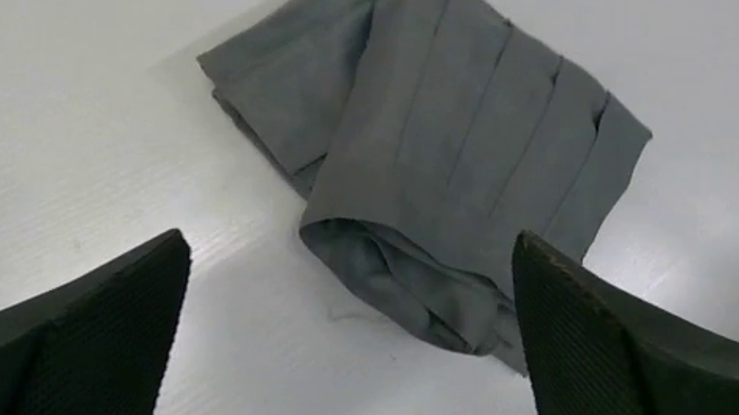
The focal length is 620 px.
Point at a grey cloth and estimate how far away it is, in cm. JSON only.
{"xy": [431, 131], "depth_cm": 37.0}
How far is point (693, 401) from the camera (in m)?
0.065
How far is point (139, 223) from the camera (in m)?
0.382
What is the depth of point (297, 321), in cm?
39.3
